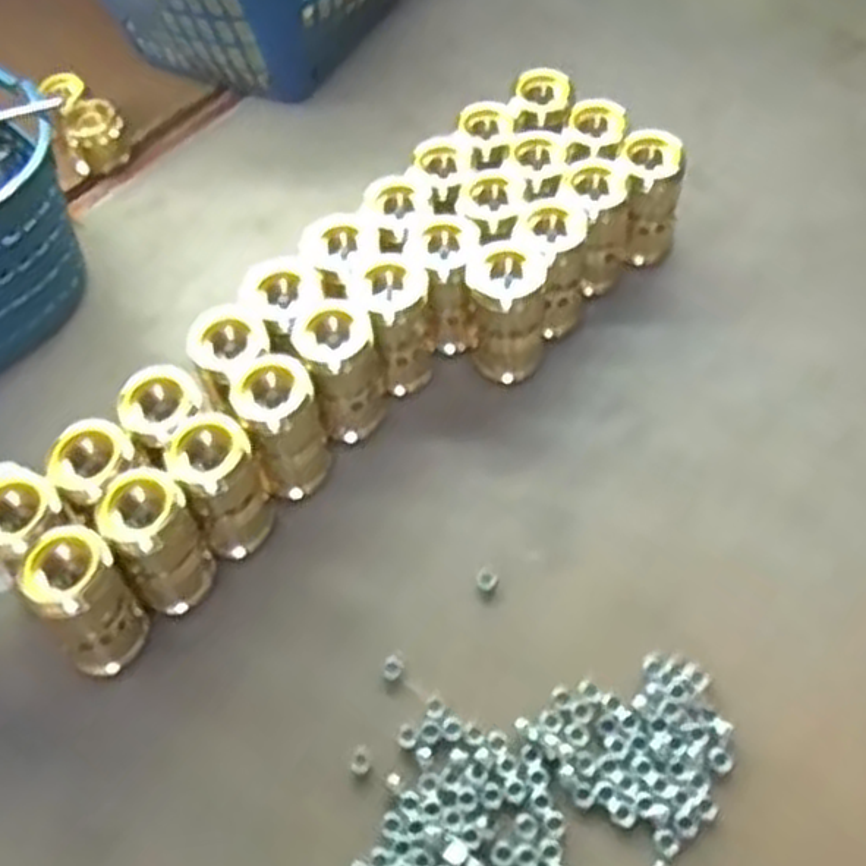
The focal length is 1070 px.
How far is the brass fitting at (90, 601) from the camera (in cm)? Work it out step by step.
Edges: (39, 539), (136, 660)
Actual size ≈ 5.8 cm
Size in the image = sqrt((136 - 39)^2 + (660 - 539)^2) = 155 px
Depth = focal length * actual size / size in the image = 1070 * 5.8 / 155 = 40.0 cm
